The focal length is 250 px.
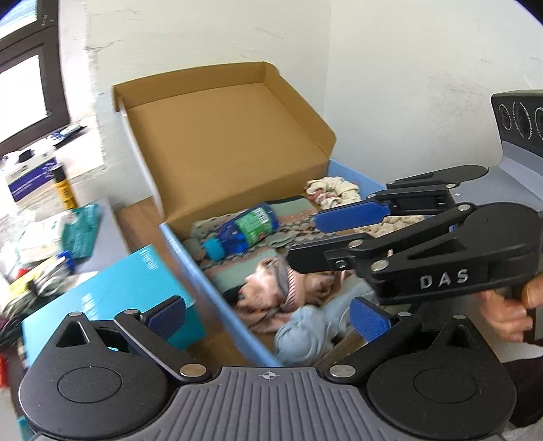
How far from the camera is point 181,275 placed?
0.313 m

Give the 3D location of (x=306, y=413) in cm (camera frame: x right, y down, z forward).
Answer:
(0.8, 3.7, 4.3)

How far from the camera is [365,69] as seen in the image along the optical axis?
49.2 centimetres

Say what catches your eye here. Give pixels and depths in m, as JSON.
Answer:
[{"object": "blue-walled box", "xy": [203, 288], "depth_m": 0.245}, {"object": "blue bottle", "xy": [243, 230], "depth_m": 0.315}]

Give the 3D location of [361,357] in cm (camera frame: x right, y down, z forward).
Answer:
(2.8, 3.6, 6.7)

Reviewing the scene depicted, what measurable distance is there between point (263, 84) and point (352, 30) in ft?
0.941

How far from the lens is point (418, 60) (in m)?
0.380

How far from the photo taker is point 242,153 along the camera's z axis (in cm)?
39.6

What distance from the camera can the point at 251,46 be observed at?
1.397 ft

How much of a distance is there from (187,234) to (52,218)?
0.243 metres

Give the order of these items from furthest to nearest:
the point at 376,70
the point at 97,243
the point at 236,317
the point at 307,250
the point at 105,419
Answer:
the point at 376,70 → the point at 97,243 → the point at 236,317 → the point at 307,250 → the point at 105,419

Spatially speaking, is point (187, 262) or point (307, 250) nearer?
point (307, 250)

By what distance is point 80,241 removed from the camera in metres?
0.294

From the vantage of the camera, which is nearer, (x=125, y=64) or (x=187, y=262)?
(x=187, y=262)

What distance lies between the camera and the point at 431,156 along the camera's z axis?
47.6 centimetres

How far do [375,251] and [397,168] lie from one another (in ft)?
1.831

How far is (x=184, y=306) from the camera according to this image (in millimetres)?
133

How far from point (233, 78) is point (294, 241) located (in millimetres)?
368
